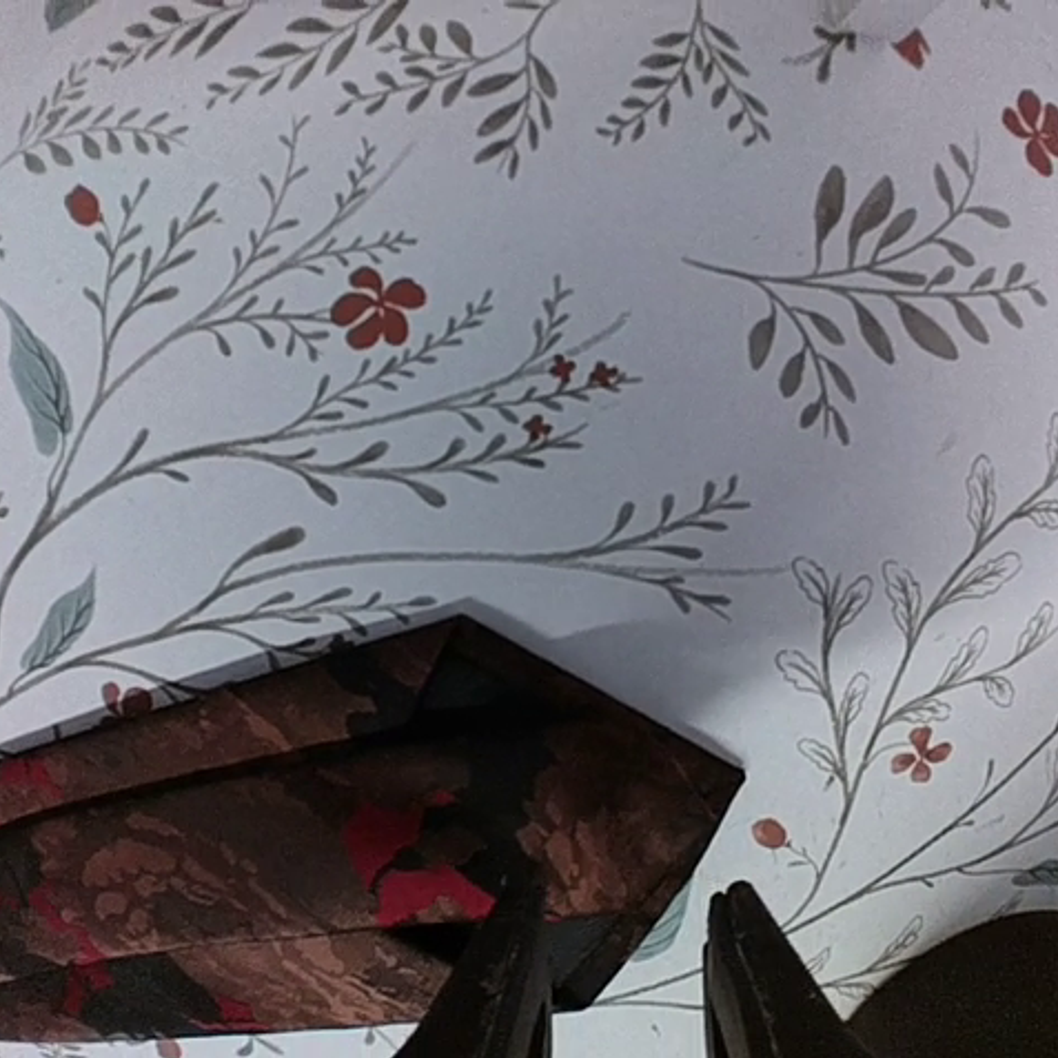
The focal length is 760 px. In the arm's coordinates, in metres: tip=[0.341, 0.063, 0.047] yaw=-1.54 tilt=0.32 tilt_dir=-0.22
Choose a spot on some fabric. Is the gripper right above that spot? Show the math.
Fabric: at (242, 859)
Going straight down, the gripper lands at: (615, 829)
Offset right in the image ≈ -0.065 m
Offset up in the image ≈ -0.005 m
Image right, in the arm's axes = (cos(yaw), sin(yaw)) = (cos(-1.54), sin(-1.54)) = (0.031, -1.000)
Image up, in the arm's axes = (-sin(yaw), cos(yaw)) = (1.000, 0.031)
Move = offset right * image right + offset up * image up = -0.065 * (0.031, -1.000) + (-0.005) * (1.000, 0.031) = (-0.007, 0.065) m
Goal = tip + move = (0.341, 0.063) + (-0.007, 0.065) = (0.334, 0.128) m
Distance to move = sqrt((-0.007)^2 + 0.065^2) = 0.065 m
Lined up (within 0.02 m)? 0.065 >= 0.02, so no
